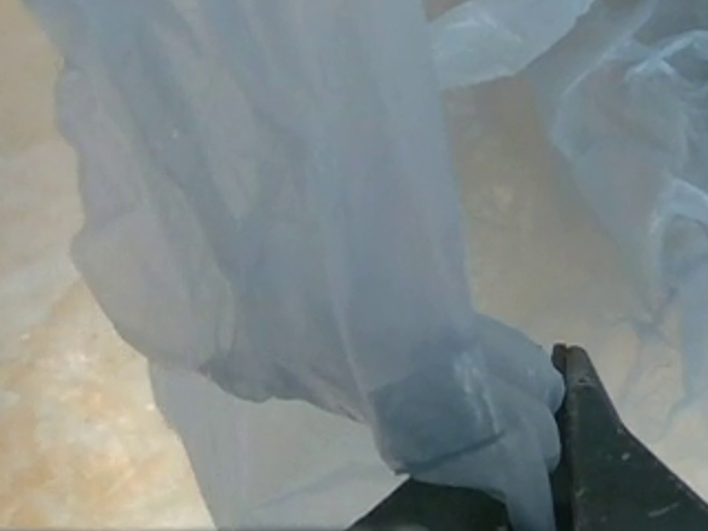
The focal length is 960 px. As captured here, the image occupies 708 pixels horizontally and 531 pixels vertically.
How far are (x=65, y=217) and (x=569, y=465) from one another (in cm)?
18.4

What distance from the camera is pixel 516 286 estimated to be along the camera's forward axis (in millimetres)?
274

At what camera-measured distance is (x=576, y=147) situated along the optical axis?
25.8cm

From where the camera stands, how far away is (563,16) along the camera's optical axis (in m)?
0.233

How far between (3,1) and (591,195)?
0.152 meters

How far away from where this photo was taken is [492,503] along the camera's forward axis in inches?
3.39

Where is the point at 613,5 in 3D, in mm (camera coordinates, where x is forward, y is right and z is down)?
(255, 72, -72)

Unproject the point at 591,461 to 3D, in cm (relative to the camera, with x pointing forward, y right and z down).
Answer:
(9.4, 2.4, 2.0)

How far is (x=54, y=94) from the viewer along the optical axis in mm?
241

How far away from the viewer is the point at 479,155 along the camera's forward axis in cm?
26.8

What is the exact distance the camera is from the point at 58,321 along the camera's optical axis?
0.254m

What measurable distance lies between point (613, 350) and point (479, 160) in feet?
0.220

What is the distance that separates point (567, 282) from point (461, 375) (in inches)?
6.94

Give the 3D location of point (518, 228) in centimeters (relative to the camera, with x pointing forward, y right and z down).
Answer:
(27.1, 4.8, -1.0)

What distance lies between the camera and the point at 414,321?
102 mm

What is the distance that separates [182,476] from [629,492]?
20.2 centimetres

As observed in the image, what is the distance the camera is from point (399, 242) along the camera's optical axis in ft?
0.334

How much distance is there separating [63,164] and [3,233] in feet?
0.069
